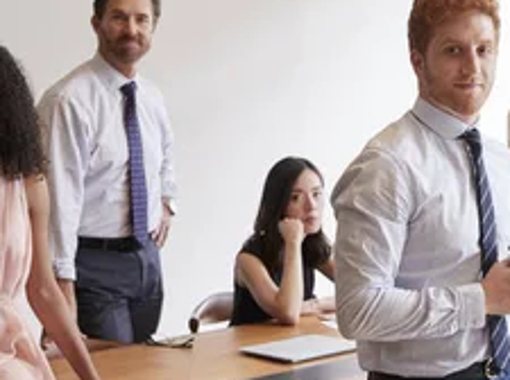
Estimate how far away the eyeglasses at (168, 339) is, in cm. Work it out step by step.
Edge pixels: (146, 342), (195, 339)
Actual size ≈ 14.1 cm
Apparent size = √((195 − 146)² + (342 − 339)²) = 49 px
Focal length ≈ 1370 px
Depth = focal length × actual size / apparent size = 1370 × 14.1 / 49 = 394.2 cm
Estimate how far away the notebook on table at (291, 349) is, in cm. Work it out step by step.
Edge pixels: (249, 357), (346, 339)
Actual size ≈ 27.5 cm
Apparent size = √((346 − 249)² + (357 − 339)²) = 99 px
Depth = focal length × actual size / apparent size = 1370 × 27.5 / 99 = 380.6 cm
